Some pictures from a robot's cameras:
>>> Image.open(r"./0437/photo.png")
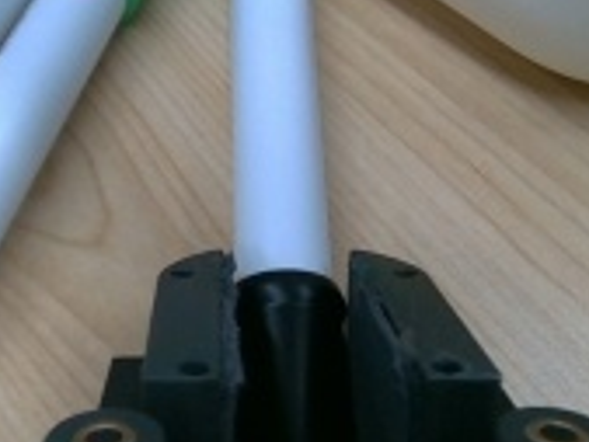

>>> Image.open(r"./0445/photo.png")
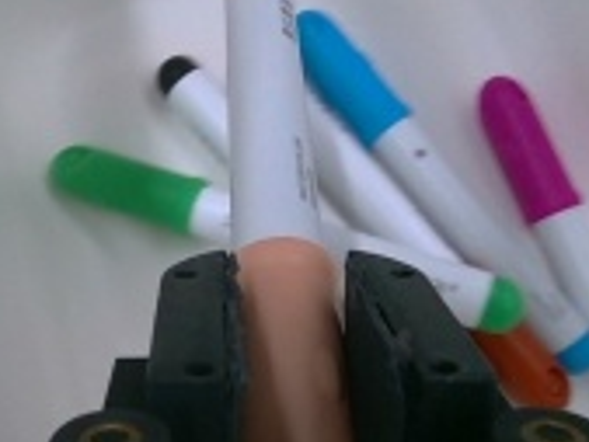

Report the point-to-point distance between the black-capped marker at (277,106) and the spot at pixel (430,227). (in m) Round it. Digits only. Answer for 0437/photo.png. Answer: 0.04
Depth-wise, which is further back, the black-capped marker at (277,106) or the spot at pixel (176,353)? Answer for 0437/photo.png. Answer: black-capped marker at (277,106)
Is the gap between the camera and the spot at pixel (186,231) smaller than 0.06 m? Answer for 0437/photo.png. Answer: nope
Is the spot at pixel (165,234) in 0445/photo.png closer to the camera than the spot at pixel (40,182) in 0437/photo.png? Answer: nope
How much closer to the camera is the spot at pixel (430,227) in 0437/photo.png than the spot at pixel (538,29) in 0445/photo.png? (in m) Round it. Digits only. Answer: 0.11
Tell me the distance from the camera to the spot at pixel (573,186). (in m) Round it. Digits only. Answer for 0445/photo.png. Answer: 0.23
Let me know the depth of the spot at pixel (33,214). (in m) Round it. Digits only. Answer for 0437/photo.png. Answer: 0.12
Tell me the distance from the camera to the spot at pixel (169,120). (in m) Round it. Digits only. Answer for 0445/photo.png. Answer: 0.24
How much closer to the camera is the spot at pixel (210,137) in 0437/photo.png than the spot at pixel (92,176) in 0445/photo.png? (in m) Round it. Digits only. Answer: 0.08
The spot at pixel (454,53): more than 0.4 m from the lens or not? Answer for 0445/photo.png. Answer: nope
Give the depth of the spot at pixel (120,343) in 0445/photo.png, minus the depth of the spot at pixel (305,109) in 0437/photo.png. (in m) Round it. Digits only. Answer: 0.10
